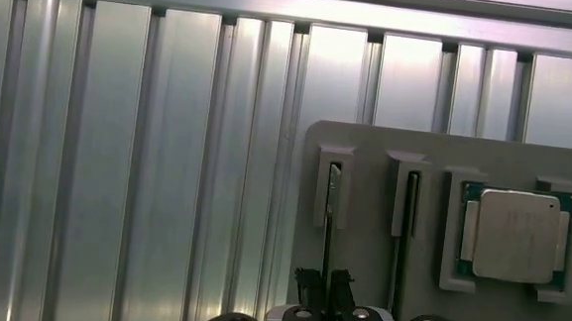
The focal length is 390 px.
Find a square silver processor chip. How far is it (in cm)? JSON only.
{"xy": [517, 221], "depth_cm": 18.2}
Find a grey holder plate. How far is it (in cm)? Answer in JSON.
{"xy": [399, 221], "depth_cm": 17.8}
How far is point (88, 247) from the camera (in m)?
0.213
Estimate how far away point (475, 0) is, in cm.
20.5
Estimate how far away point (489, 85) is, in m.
0.206
